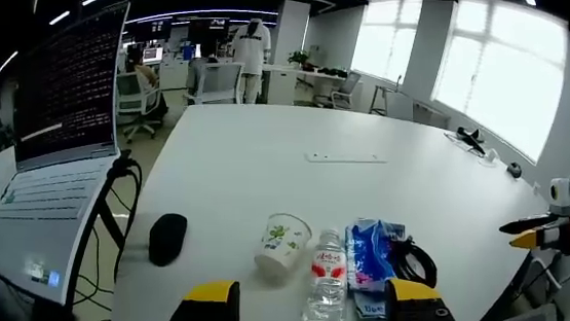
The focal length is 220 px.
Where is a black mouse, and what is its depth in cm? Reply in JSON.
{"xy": [167, 230], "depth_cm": 29.6}
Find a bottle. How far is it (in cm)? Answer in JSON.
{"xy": [323, 315], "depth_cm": 25.8}
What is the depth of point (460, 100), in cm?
220.6
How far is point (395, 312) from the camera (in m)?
0.074
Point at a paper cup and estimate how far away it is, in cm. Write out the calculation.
Pixel: (287, 236)
Endpoints: (262, 272), (296, 217)
Apparent size = √((296 - 262)² + (272 - 217)²) = 65 px
True size ≈ 9.6 cm
Distance from the camera = focal length · true size / apparent size = 220 · 9.6 / 65 = 32.5 cm
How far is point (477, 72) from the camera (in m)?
1.858
